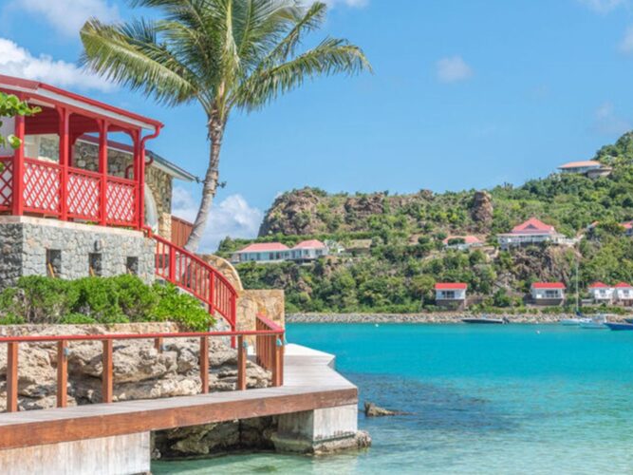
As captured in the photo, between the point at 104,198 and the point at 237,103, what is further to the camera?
the point at 237,103

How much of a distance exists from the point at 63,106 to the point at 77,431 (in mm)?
8055

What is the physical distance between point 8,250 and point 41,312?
5.54 feet

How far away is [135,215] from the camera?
20.1 m

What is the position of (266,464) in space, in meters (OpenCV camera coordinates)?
(-0.78, 3.52, 14.93)

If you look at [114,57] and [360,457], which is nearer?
[360,457]

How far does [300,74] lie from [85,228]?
8.75m

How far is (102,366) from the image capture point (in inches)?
516

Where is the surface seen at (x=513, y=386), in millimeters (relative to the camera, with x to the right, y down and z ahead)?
(6941, 5223, 33805)

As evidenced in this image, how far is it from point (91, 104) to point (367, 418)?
9163mm

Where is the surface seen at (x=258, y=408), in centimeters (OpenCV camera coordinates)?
(-85, 252, 1411)

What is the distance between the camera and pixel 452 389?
31.5 metres

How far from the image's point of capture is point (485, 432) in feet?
65.5

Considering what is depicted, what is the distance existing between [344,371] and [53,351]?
27.3 meters

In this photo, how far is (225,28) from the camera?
2360 cm

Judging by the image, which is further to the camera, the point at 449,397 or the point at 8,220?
the point at 449,397

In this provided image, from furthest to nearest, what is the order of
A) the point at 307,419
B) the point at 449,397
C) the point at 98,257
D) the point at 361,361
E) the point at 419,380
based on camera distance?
the point at 361,361, the point at 419,380, the point at 449,397, the point at 98,257, the point at 307,419

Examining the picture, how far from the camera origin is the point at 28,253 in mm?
16467

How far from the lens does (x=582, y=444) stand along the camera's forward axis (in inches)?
743

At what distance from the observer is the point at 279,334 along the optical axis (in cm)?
1575

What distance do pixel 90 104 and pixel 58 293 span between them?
4.50 m

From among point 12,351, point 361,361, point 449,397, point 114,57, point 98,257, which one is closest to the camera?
point 12,351

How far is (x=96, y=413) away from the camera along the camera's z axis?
38.5 ft
